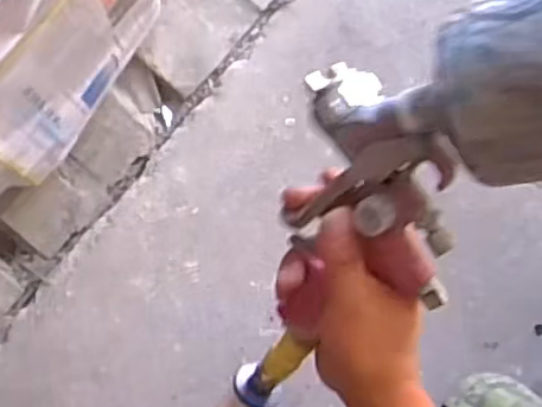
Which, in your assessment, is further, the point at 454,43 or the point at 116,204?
the point at 116,204

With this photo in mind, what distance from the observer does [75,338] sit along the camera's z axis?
39.17 inches

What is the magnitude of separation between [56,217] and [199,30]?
333 mm

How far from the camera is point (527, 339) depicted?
1090mm

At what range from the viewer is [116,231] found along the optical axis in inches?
39.72

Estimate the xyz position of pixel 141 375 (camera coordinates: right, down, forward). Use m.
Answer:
(-0.180, 0.240, 0.997)

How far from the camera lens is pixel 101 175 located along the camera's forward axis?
1.035 metres

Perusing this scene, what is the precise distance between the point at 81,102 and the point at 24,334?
0.335m

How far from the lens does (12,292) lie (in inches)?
40.41

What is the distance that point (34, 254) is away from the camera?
3.391 ft

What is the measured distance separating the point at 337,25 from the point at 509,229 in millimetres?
381

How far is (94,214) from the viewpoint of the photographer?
1.035m

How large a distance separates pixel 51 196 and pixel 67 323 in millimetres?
182

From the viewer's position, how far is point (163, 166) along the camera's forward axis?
1.036m

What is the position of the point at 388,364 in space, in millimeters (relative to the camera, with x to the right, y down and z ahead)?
(67, 93, 418)

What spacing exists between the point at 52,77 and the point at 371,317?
503 mm

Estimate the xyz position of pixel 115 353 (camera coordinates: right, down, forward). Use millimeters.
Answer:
(-217, 209, 998)

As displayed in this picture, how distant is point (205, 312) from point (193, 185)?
179 mm

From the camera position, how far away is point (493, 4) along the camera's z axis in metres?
0.331
